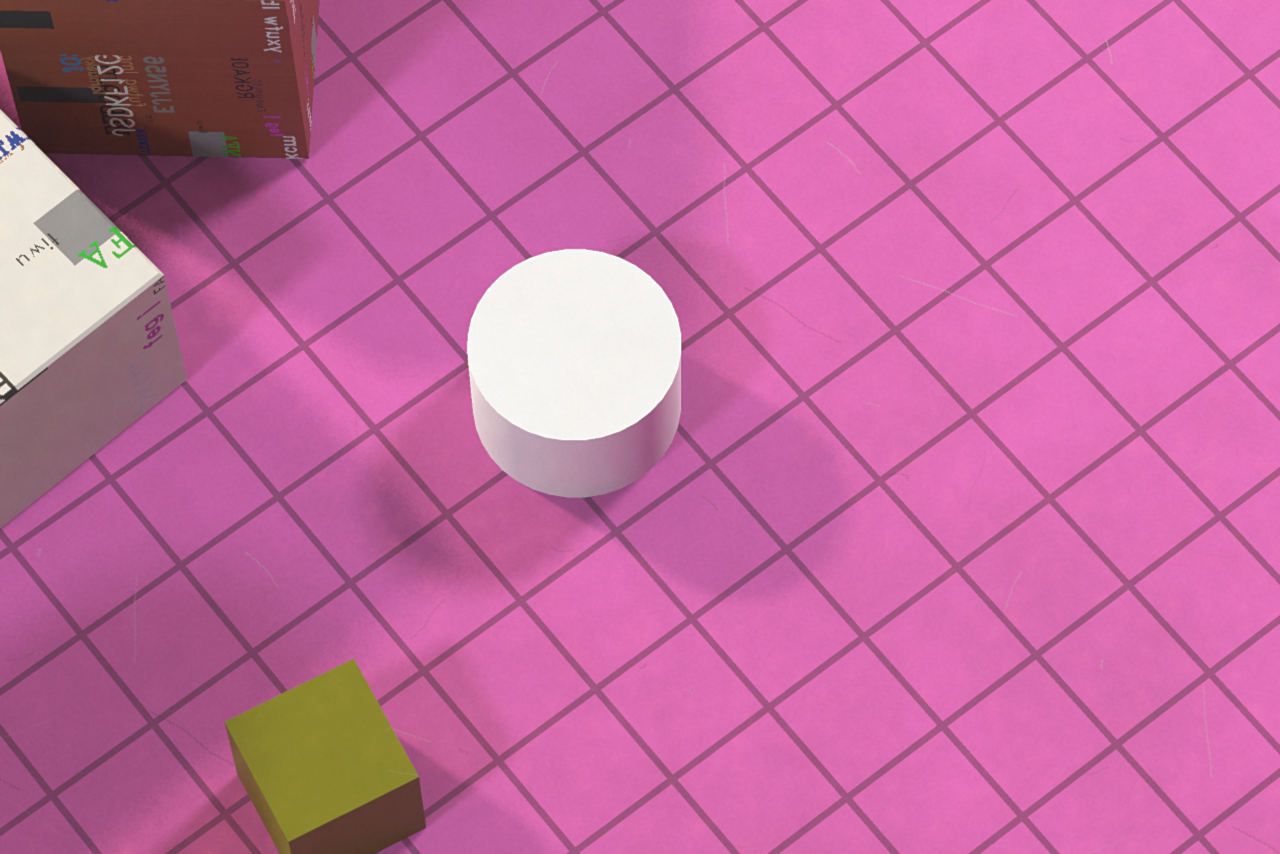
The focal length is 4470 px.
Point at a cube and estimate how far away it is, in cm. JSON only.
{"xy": [327, 768], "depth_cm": 92.6}
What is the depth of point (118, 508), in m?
0.985
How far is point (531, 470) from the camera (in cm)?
97.8
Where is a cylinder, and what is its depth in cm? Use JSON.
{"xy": [575, 372], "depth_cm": 96.6}
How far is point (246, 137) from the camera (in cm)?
101.4
